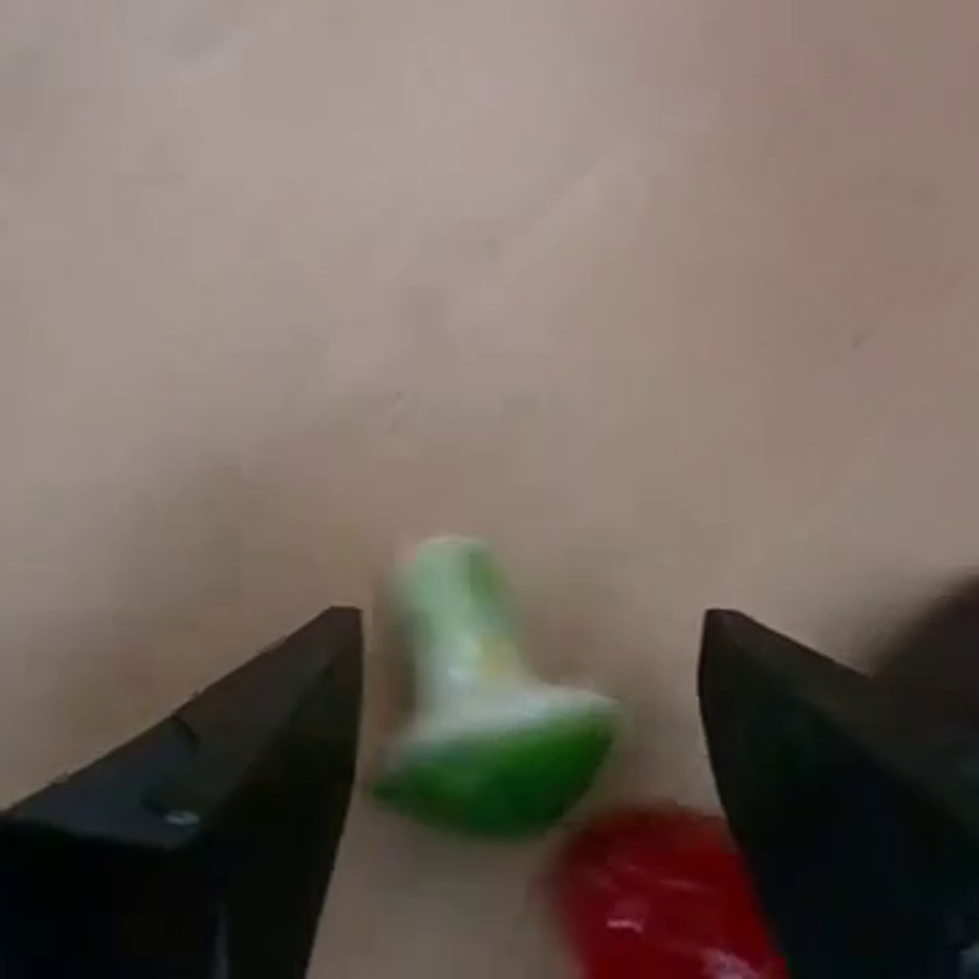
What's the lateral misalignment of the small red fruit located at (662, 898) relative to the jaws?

That's 1.7 cm right.

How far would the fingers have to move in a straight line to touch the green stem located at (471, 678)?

Around 1.2 cm to the green stem located at (471, 678).

